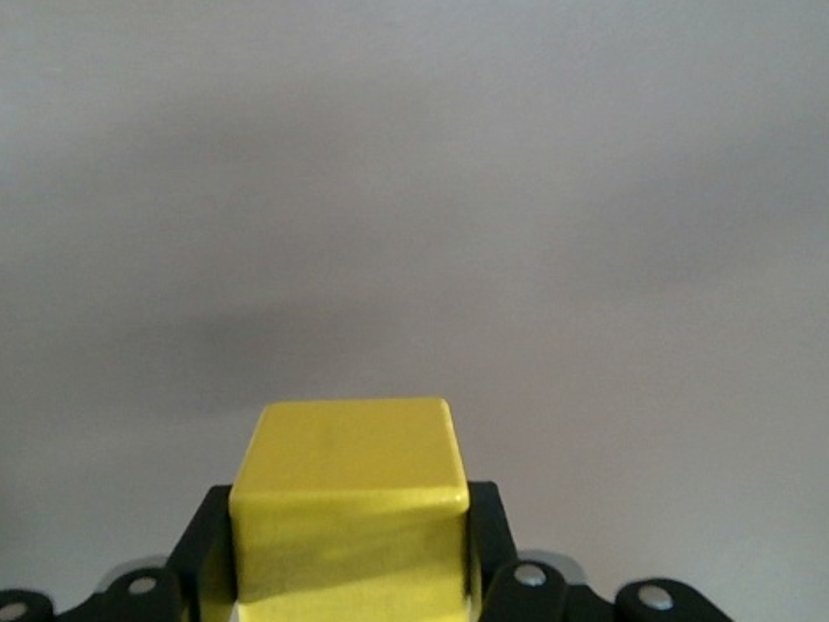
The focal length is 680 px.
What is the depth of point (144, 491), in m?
0.39
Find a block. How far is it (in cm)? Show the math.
Position in the image: (350, 520)
Edges: (234, 550), (467, 539)
Size in the image = √((467 - 234)² + (550 - 539)²) = 233 px
True size ≈ 4.7 cm
Distance from the camera = focal length · true size / size in the image = 680 · 4.7 / 233 = 13.7 cm
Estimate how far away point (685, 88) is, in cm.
32.6
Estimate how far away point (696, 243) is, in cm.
35.4
